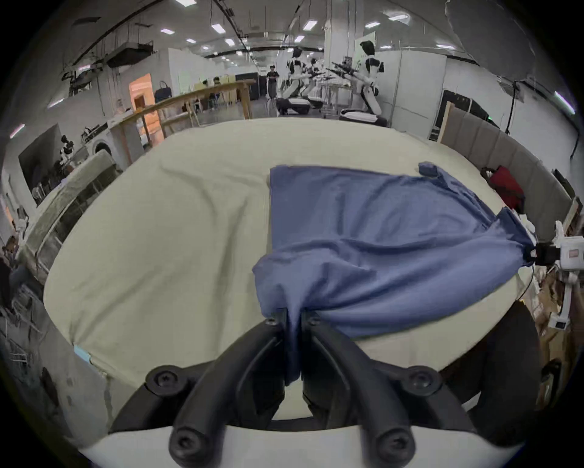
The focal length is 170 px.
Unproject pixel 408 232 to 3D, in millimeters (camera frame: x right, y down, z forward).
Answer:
(170, -3, 219)

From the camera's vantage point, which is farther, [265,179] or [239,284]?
[265,179]

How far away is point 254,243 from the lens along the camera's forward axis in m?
0.23

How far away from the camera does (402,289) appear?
0.17 meters

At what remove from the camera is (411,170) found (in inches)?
16.67

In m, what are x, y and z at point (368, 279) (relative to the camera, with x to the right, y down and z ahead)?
(0.081, 0.048, 0.169)

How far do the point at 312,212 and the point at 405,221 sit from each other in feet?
0.49

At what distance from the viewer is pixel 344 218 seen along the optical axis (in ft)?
0.77

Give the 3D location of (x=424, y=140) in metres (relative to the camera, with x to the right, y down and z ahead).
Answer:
(0.900, -0.642, 0.835)

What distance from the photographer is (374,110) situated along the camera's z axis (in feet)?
6.41

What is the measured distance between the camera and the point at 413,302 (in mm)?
151

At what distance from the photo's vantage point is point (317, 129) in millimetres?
657

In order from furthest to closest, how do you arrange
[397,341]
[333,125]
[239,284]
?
[333,125] > [239,284] > [397,341]

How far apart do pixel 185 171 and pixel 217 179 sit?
14.1 cm

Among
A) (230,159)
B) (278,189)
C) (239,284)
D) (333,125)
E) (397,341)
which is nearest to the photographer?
(397,341)

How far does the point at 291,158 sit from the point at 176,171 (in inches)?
13.08

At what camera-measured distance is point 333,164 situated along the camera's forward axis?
398 millimetres

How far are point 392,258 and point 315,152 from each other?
0.38 metres

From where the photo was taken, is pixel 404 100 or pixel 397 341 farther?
pixel 404 100

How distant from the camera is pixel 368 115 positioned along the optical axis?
6.484ft

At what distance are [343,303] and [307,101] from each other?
13.037 feet

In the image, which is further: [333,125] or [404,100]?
[404,100]

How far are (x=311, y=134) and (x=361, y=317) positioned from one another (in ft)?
2.12
